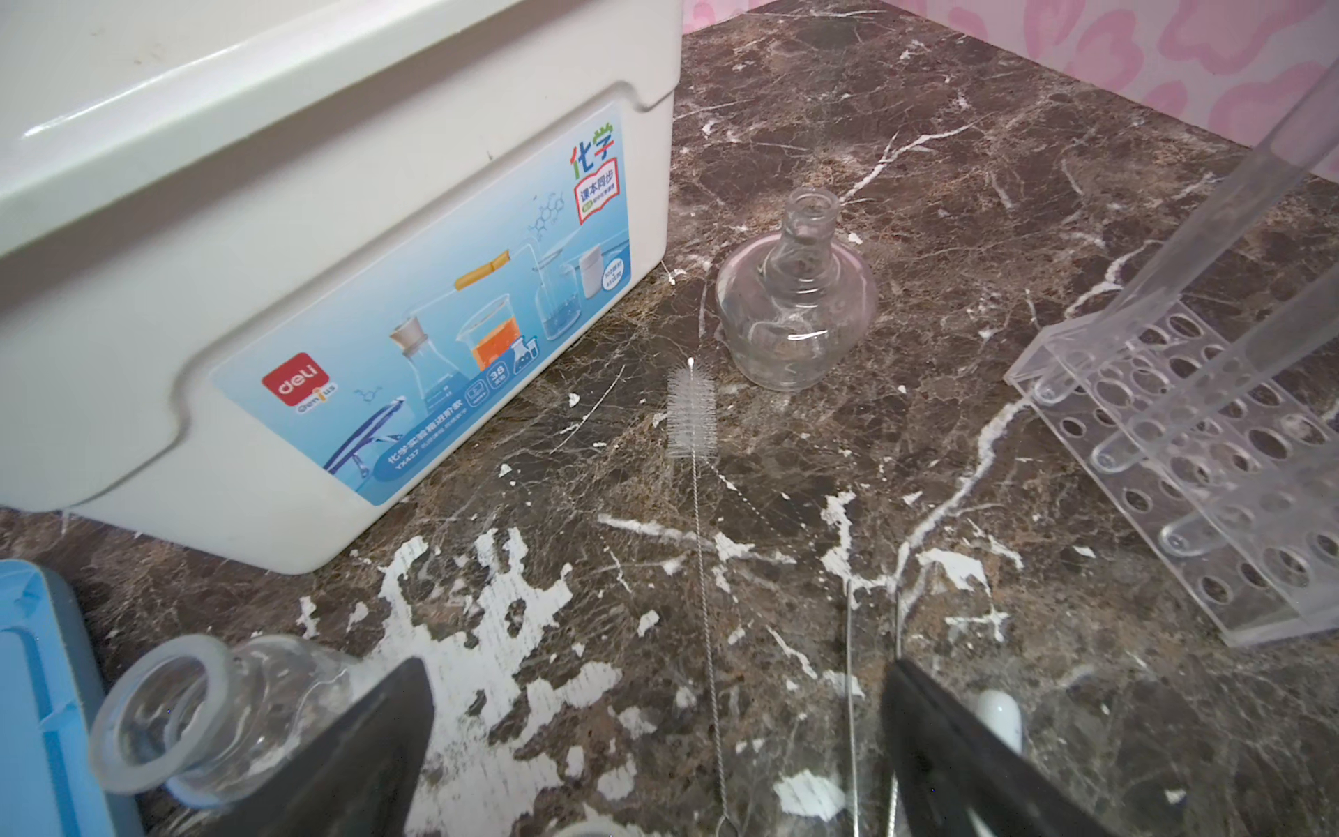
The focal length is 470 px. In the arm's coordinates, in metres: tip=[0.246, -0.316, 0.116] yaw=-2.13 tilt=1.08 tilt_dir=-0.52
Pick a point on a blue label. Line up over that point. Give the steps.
Blue label: pixel (383, 373)
Where the gripper would land: (664, 729)
Error right in the image ≈ -0.105 m
Error up in the image ≈ 0.107 m
Image right, in the arm's axes = (cos(yaw), sin(yaw)) = (cos(-2.13), sin(-2.13)) = (-0.531, -0.848)
Image up, in the arm's axes = (-sin(yaw), cos(yaw)) = (0.848, -0.531)
Move = error right × image right + error up × image up = -0.105 × (-0.531, -0.848) + 0.107 × (0.848, -0.531) = (0.146, 0.032) m
Goal = tip + move = (0.246, -0.316) + (0.146, 0.032) = (0.392, -0.284) m
Length of the move = √(0.146² + 0.032²) = 0.149 m
Lined up to begin with (within 0.02 m)? 0.149 ≥ 0.02, so no
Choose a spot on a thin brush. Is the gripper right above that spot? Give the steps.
Thin brush: pixel (690, 411)
Where the gripper would land: (664, 729)
Error right in the image ≈ 0.018 m
Error up in the image ≈ 0.137 m
Image right, in the arm's axes = (cos(yaw), sin(yaw)) = (cos(-2.13), sin(-2.13)) = (-0.531, -0.848)
Image up, in the arm's axes = (-sin(yaw), cos(yaw)) = (0.848, -0.531)
Move = error right × image right + error up × image up = 0.018 × (-0.531, -0.848) + 0.137 × (0.848, -0.531) = (0.107, -0.088) m
Goal = tip + move = (0.246, -0.316) + (0.107, -0.088) = (0.353, -0.404) m
Length of the move = √(0.107² + (-0.088)²) = 0.139 m
Lined up (within 0.02 m)? 0.139 ≥ 0.02, so no
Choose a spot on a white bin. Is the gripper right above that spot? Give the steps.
White bin: pixel (290, 181)
Where the gripper would land: (664, 729)
Error right in the image ≈ -0.093 m
Error up in the image ≈ 0.109 m
Image right, in the arm's axes = (cos(yaw), sin(yaw)) = (cos(-2.13), sin(-2.13)) = (-0.531, -0.848)
Image up, in the arm's axes = (-sin(yaw), cos(yaw)) = (0.848, -0.531)
Move = error right × image right + error up × image up = -0.093 × (-0.531, -0.848) + 0.109 × (0.848, -0.531) = (0.142, 0.021) m
Goal = tip + move = (0.246, -0.316) + (0.142, 0.021) = (0.388, -0.295) m
Length of the move = √(0.142² + 0.021²) = 0.144 m
Lined up (within 0.02 m)? 0.144 ≥ 0.02, so no
